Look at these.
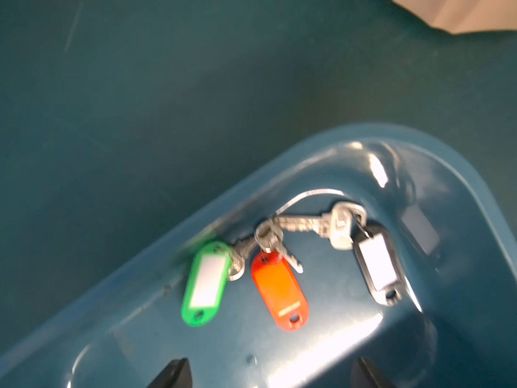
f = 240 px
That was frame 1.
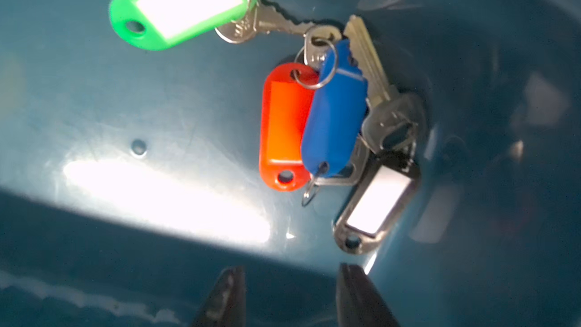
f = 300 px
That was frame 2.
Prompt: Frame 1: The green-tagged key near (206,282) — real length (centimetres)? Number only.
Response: 4.8

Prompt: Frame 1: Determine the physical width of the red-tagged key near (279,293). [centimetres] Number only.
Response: 2.2

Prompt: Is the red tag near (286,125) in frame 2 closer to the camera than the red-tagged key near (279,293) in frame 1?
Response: Yes

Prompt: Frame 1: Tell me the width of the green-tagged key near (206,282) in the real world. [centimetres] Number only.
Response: 2.0

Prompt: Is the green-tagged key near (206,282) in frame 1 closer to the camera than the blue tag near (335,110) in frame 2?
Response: No

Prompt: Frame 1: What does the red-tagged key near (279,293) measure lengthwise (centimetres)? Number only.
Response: 4.9

